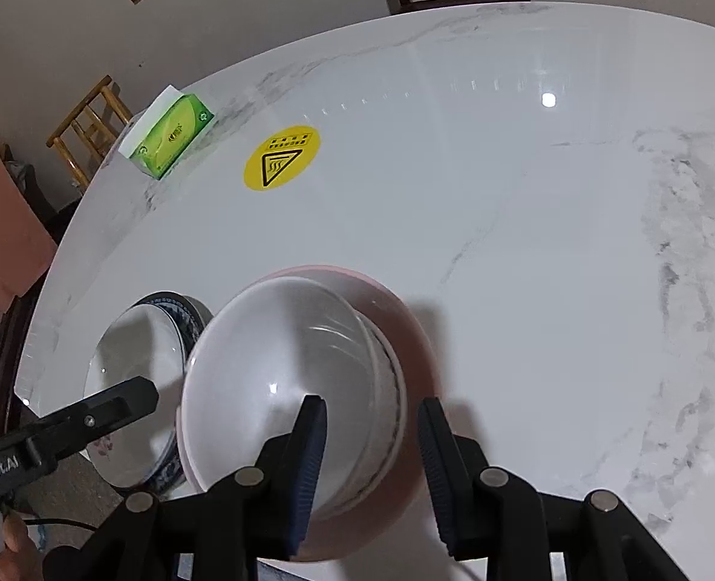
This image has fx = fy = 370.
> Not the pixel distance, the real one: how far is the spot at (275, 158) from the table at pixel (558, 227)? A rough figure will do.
The distance is about 30 cm.
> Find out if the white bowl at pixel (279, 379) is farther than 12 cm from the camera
Yes
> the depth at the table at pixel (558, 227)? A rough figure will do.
The depth is 24 cm.
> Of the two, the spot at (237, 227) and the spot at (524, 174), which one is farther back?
I think the spot at (237, 227).
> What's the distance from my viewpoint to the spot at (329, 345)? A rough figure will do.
Estimated at 16 cm.
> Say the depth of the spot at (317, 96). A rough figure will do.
Roughly 43 cm from the viewpoint.
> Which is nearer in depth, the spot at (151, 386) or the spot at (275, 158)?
The spot at (151, 386) is closest.
